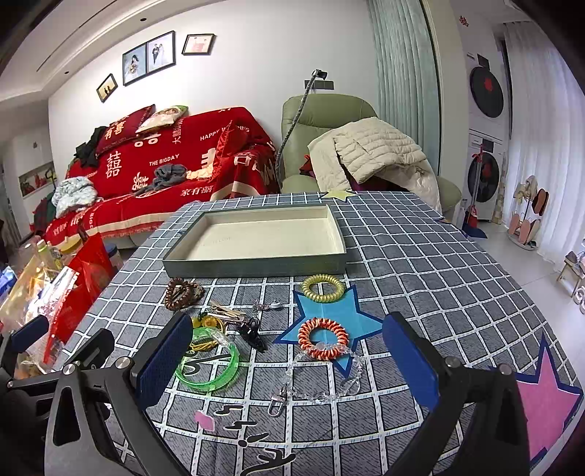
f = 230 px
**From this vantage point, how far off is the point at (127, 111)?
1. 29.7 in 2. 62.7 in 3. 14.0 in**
2

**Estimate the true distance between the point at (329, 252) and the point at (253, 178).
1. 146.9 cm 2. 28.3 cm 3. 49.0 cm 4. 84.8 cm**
4

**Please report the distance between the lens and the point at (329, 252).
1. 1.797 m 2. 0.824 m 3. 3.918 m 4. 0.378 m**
4

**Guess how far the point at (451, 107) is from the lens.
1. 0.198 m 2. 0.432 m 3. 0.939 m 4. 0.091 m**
3

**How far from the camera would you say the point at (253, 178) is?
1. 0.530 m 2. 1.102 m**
2

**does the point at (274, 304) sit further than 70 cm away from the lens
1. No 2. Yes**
1

